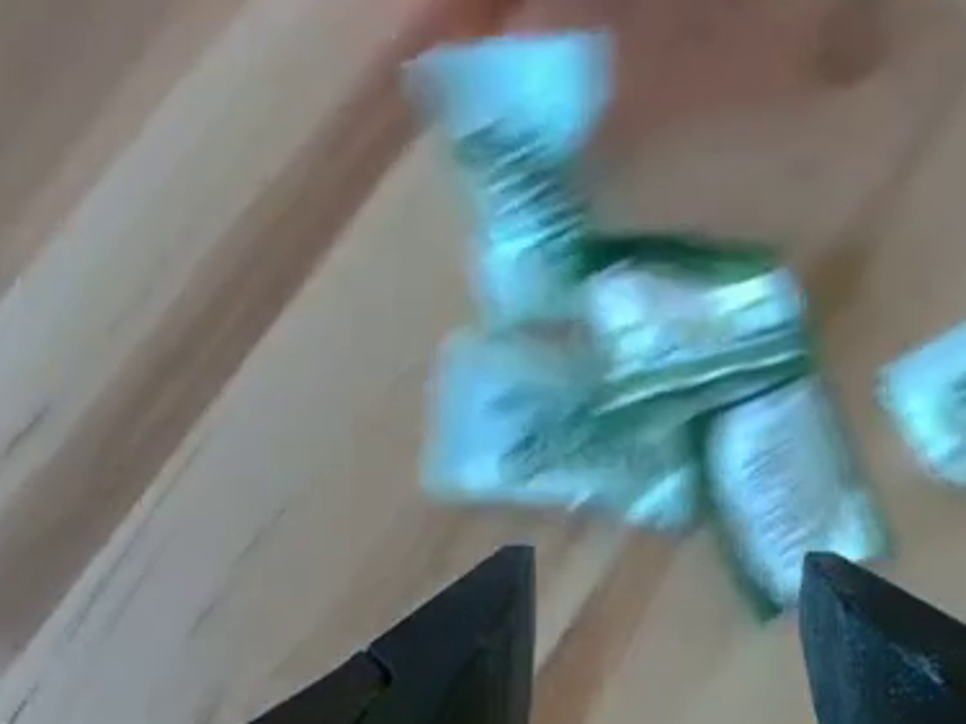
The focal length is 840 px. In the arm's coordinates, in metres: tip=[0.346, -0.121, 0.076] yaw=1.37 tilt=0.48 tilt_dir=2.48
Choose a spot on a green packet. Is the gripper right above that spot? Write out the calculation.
Green packet: at (521, 452)
Where the gripper would land: (575, 564)
Gap right in the picture ≈ -0.012 m
Gap up in the picture ≈ 0.024 m
Picture right, in the arm's axes = (cos(yaw), sin(yaw)) = (cos(1.37), sin(1.37)) = (0.199, 0.980)
Picture up, in the arm's axes = (-sin(yaw), cos(yaw)) = (-0.980, 0.199)
Move = gap right · picture right + gap up · picture up = -0.012 · (0.199, 0.980) + 0.024 · (-0.980, 0.199) = (-0.026, -0.007) m
Goal = tip + move = (0.346, -0.121) + (-0.026, -0.007) = (0.320, -0.128) m
Length of the move = √((-0.026)² + (-0.007)²) = 0.027 m
Lined up (within 0.02 m)? 0.027 ≥ 0.02, so no
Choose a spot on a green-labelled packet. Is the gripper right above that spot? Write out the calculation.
Green-labelled packet: at (508, 91)
Where the gripper would land: (575, 564)
Gap right in the picture ≈ -0.016 m
Gap up in the picture ≈ 0.099 m
Picture right, in the arm's axes = (cos(yaw), sin(yaw)) = (cos(1.37), sin(1.37)) = (0.199, 0.980)
Picture up, in the arm's axes = (-sin(yaw), cos(yaw)) = (-0.980, 0.199)
Move = gap right · picture right + gap up · picture up = -0.016 · (0.199, 0.980) + 0.099 · (-0.980, 0.199) = (-0.100, 0.004) m
Goal = tip + move = (0.346, -0.121) + (-0.100, 0.004) = (0.246, -0.117) m
Length of the move = √((-0.100)² + 0.004²) = 0.100 m
Lined up (within 0.02 m)? 0.100 ≥ 0.02, so no
